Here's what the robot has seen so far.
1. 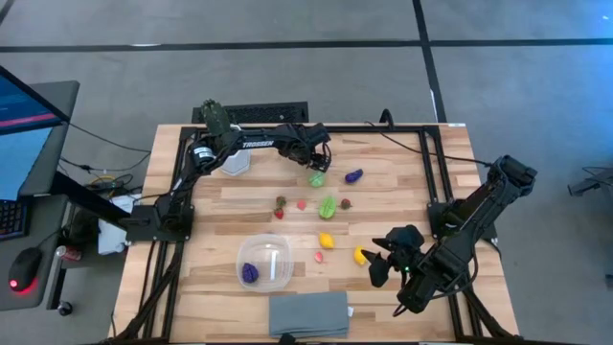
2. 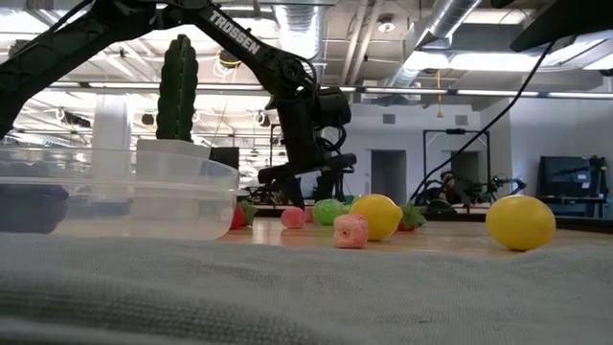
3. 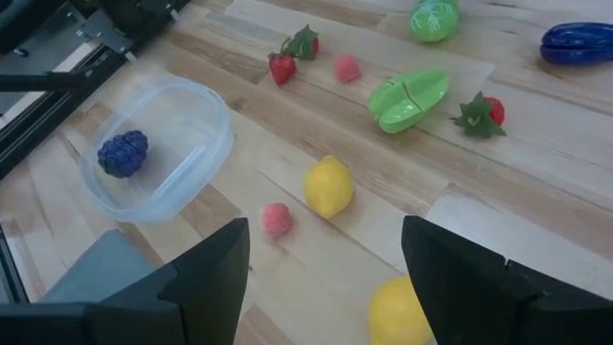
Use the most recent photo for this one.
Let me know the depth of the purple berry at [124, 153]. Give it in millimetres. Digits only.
400
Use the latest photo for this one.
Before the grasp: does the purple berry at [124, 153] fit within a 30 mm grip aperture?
no
